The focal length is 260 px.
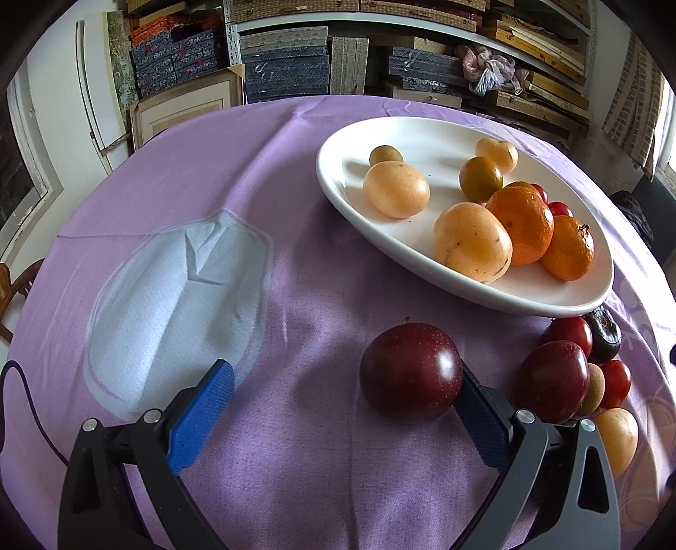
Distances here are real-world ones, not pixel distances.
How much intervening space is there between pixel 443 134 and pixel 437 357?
0.868 ft

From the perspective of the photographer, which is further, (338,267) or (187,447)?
(338,267)

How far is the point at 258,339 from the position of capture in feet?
0.39

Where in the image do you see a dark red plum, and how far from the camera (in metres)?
(410, 372), 0.081 metres

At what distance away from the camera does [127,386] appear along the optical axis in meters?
0.10

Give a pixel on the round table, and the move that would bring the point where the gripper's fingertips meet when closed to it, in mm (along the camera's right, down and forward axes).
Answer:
(211, 169), offset (-140, -164, 109)

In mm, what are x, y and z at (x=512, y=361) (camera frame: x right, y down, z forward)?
(93, 40, 113)

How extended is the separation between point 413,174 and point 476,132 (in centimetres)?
17.7

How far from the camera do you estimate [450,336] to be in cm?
12.5

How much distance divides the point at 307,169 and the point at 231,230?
9.8 centimetres

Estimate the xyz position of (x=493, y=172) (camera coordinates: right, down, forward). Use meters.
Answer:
(0.116, -0.087, 0.157)

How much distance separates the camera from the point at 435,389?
80 millimetres

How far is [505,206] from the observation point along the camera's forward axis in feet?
0.39

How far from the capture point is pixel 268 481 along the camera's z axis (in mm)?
82

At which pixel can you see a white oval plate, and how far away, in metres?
[338,191], 0.142 metres

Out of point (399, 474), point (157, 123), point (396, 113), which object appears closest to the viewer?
point (399, 474)

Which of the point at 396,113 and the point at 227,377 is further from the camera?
the point at 396,113

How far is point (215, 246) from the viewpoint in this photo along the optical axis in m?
0.16

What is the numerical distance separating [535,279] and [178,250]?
0.807 feet

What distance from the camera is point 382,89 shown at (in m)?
1.01
